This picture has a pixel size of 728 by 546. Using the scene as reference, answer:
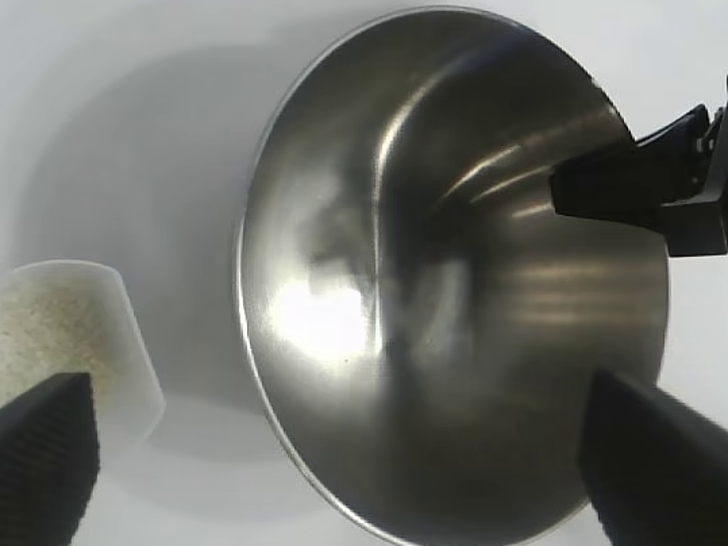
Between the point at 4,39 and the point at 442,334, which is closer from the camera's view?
the point at 4,39

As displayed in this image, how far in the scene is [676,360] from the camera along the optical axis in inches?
18.03

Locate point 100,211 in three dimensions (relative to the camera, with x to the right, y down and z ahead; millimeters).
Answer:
(-116, -27, 305)

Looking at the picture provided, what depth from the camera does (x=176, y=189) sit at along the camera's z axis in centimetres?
32.1

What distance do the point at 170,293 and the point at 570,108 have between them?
200 mm

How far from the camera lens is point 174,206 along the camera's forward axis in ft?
1.050

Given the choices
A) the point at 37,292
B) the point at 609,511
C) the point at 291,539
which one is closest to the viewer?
the point at 609,511

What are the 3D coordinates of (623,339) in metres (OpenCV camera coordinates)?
(0.122, 0.031, 0.333)

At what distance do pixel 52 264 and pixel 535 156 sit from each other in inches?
8.80

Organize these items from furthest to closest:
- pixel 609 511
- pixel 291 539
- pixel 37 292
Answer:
1. pixel 291 539
2. pixel 37 292
3. pixel 609 511

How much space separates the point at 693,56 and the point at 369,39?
31.6cm

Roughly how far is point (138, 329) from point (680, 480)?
25.7cm

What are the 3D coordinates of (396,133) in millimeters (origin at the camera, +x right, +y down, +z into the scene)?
(16, -68, 339)

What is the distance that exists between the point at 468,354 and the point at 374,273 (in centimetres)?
6.3

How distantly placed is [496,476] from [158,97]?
23.0 cm

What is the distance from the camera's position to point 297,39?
35.4 centimetres

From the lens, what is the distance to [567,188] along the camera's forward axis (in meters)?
0.329

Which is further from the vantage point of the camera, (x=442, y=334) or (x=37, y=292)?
(x=442, y=334)

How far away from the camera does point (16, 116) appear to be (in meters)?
0.292

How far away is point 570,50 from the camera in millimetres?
438

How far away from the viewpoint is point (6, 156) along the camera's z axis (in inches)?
11.38

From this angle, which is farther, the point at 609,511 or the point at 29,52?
the point at 29,52

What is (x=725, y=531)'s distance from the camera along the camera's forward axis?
8.5cm
